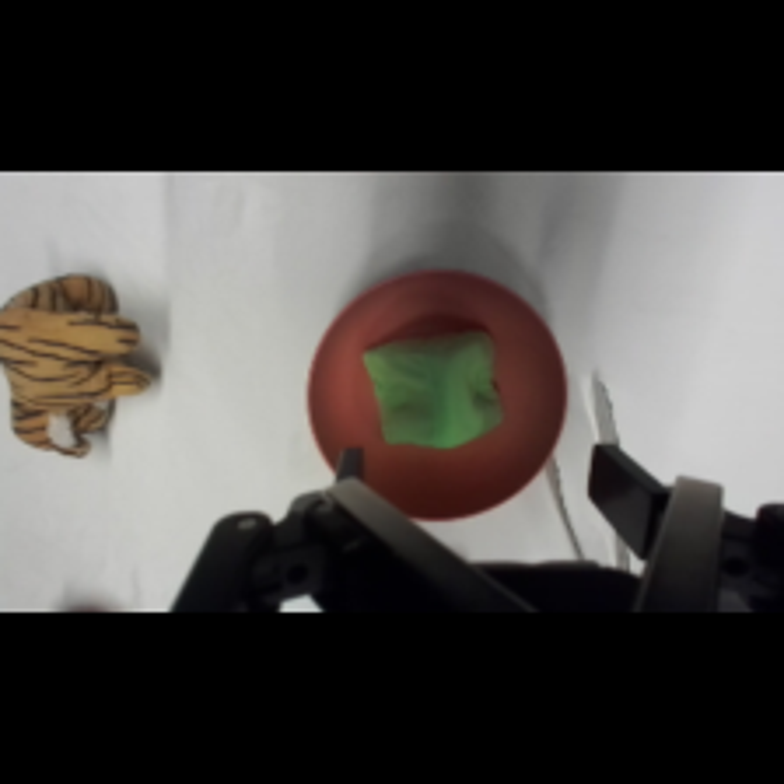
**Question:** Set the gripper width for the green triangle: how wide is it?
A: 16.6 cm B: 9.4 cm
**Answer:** B

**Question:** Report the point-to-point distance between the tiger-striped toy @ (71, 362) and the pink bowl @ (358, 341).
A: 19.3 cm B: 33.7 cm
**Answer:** A

